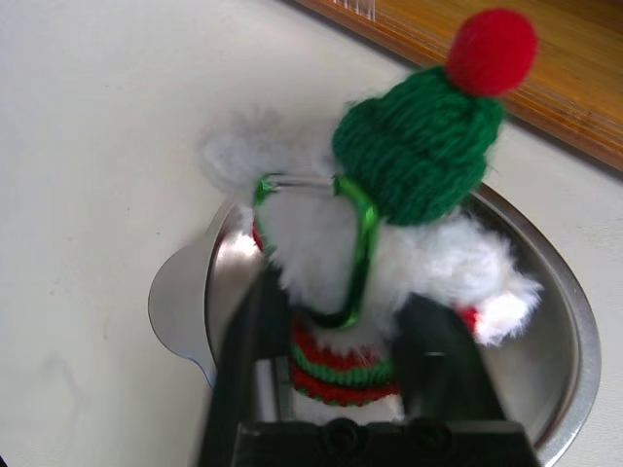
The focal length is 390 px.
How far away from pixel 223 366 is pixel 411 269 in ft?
0.129

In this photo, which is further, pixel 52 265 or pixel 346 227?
pixel 52 265

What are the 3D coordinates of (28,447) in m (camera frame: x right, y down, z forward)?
(-0.128, 0.099, 0.176)

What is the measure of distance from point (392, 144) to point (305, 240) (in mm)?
27

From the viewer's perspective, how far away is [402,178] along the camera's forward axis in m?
0.077

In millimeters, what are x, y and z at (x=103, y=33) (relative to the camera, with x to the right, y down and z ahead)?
(-137, -136, 259)

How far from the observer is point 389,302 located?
0.077 metres

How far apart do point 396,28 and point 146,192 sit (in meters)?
0.166

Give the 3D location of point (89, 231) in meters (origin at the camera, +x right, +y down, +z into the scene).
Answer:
(-0.119, -0.001, 0.209)

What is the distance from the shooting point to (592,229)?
16.5cm

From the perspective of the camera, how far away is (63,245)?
0.207 metres

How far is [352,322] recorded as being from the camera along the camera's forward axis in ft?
0.273

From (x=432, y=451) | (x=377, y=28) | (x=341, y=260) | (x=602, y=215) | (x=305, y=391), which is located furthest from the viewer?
(x=377, y=28)

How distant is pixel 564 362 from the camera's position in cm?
13.8

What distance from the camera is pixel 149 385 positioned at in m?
0.178

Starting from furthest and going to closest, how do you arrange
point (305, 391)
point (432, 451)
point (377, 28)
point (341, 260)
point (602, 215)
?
point (377, 28), point (602, 215), point (305, 391), point (341, 260), point (432, 451)

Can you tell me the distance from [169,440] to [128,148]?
0.159 metres

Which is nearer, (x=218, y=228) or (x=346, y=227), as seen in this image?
(x=346, y=227)

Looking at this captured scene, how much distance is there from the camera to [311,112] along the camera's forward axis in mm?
212

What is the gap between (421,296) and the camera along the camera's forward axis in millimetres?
77

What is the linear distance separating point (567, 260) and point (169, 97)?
0.744ft

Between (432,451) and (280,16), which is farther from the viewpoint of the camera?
(280,16)

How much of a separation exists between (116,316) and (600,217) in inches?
9.07
